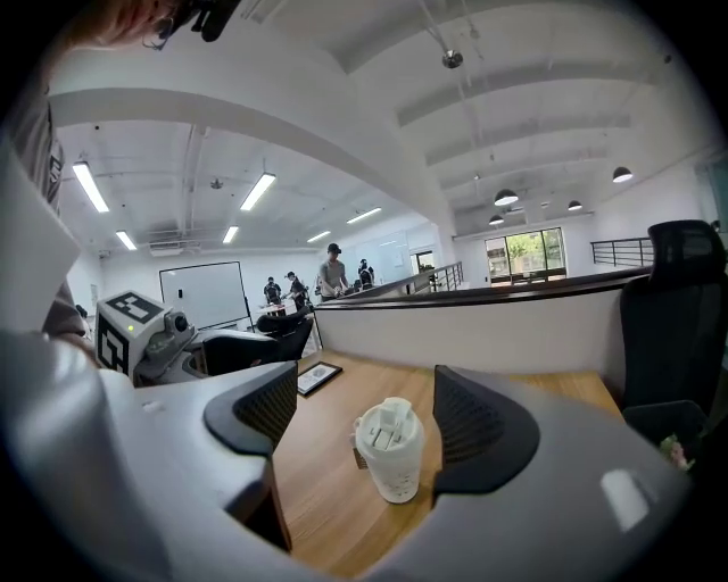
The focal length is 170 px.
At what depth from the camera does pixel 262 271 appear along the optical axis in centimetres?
571.1

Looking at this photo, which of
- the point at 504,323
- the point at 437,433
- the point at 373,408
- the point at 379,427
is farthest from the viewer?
the point at 504,323

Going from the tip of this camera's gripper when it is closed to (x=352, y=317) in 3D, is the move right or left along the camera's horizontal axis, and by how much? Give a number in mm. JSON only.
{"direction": "left", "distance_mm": 44}

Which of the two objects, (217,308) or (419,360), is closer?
(419,360)

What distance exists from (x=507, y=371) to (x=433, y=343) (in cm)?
27.3

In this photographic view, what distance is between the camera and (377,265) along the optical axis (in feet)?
19.77

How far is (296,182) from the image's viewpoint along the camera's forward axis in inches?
145.75

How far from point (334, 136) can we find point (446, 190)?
4.88 metres

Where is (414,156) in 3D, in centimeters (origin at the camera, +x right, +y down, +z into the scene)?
(117.0, -290.6, 325.1)

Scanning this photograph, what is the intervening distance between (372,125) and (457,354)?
256.4cm

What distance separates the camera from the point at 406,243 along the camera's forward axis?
5500 millimetres

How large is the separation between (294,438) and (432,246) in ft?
18.69

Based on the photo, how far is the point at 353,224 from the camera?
20.854 ft

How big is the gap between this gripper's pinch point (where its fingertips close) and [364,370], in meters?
0.65

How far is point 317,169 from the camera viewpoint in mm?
3447

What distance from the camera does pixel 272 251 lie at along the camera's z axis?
238.71 inches

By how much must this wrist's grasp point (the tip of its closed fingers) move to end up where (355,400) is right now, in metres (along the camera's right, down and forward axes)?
(-0.016, 0.323, 0.389)

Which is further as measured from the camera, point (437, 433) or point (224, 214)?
point (224, 214)

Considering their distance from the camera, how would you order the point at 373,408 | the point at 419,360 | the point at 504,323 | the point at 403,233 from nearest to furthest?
the point at 373,408 → the point at 504,323 → the point at 419,360 → the point at 403,233

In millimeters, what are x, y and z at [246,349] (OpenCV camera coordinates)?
(-146, 81, 184)

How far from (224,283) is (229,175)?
238.1cm

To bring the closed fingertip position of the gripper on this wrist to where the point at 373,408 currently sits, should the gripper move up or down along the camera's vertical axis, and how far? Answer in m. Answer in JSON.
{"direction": "down", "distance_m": 0.118}

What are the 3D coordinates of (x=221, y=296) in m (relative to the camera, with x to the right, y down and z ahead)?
(-2.113, 0.165, 2.141)

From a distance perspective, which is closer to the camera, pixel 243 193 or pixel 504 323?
pixel 504 323

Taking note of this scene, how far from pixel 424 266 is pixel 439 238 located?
1050 mm

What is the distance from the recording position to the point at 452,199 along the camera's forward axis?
17.728 feet

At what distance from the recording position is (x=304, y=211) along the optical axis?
5437 millimetres
